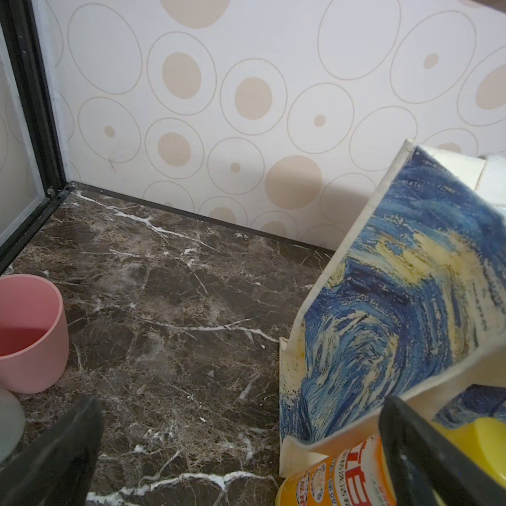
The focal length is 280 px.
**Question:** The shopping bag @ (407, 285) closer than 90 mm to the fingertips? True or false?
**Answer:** false

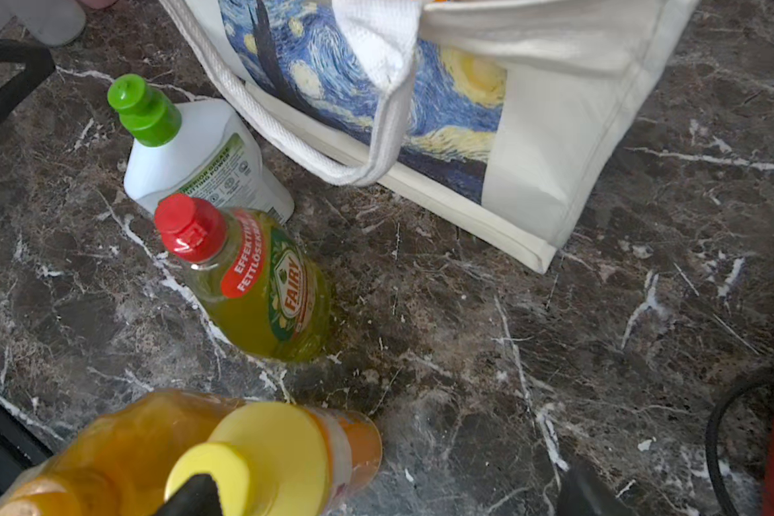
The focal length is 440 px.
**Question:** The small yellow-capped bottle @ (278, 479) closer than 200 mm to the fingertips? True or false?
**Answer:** true

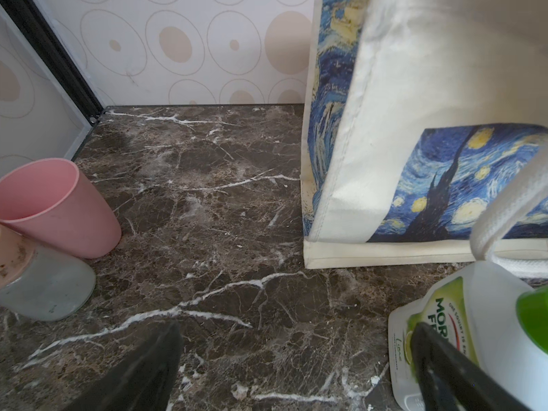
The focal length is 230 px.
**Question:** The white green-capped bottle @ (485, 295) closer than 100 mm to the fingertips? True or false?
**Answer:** false

